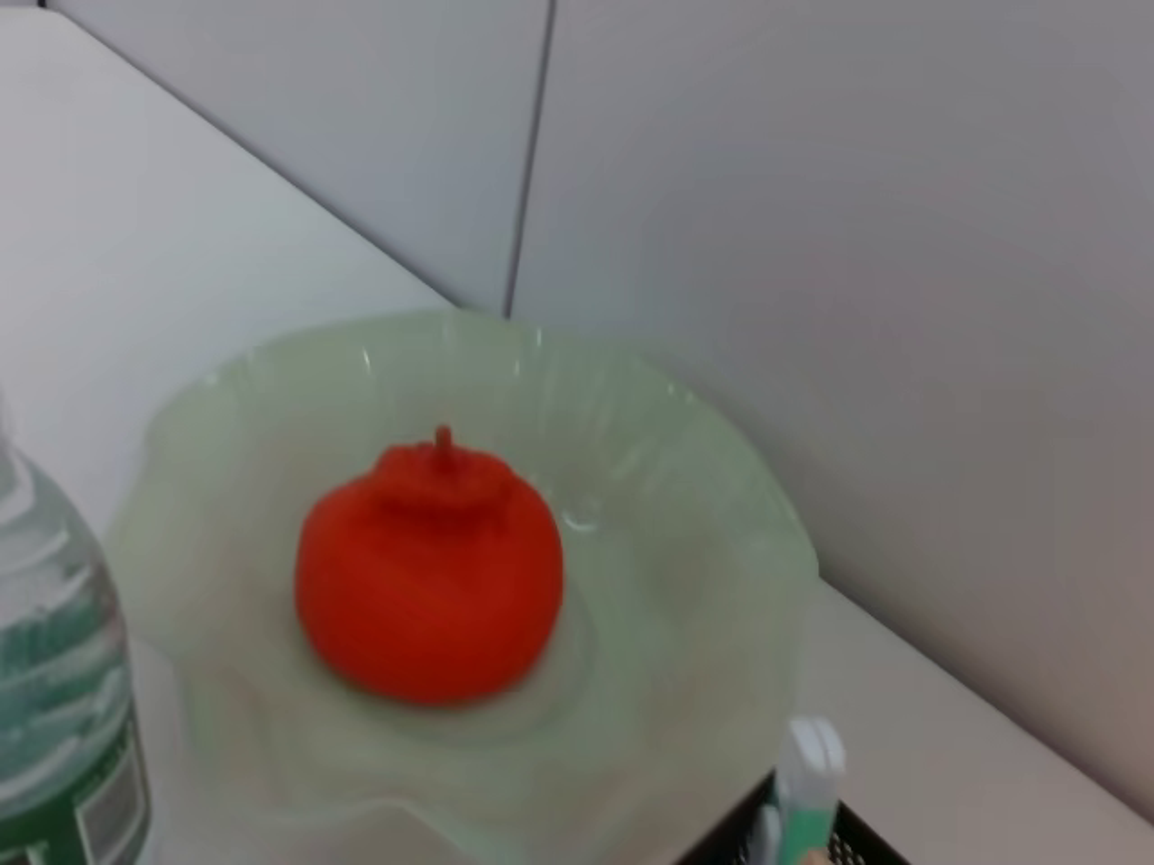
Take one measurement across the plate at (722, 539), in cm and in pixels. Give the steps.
Actual size ~ 20.8 cm
Edges: (118, 514), (798, 652)
Size in the image = sqrt((798 - 118)**2 + (652 - 514)**2) = 694 px
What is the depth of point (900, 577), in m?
0.42
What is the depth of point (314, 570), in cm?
33.9
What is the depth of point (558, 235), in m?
0.46
